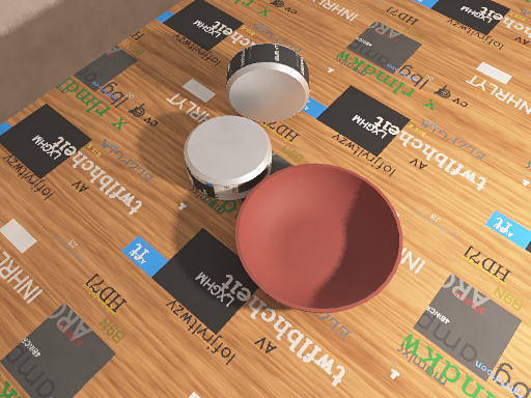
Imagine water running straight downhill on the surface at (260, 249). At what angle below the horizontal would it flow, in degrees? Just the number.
36
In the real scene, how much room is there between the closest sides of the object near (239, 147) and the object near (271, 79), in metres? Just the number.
0.014
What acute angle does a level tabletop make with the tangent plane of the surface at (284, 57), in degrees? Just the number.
23
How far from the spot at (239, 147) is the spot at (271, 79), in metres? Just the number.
0.073
